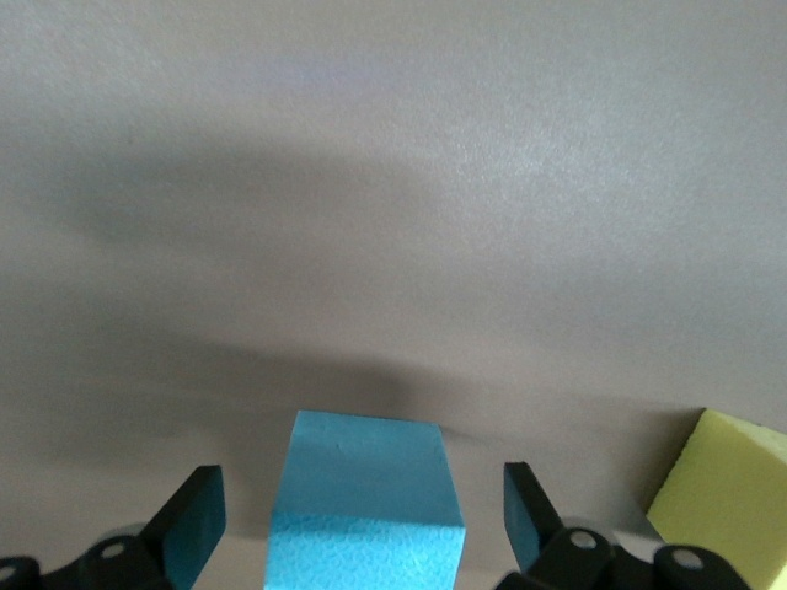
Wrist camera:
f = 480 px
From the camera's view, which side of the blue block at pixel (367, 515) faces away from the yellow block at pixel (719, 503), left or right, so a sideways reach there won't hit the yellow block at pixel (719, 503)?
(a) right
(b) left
b
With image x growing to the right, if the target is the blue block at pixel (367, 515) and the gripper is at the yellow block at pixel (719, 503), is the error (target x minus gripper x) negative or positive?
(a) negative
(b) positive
a
